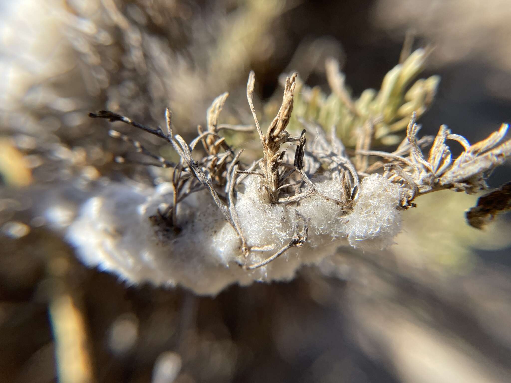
range to the woolly white plant tissue: 4 cm
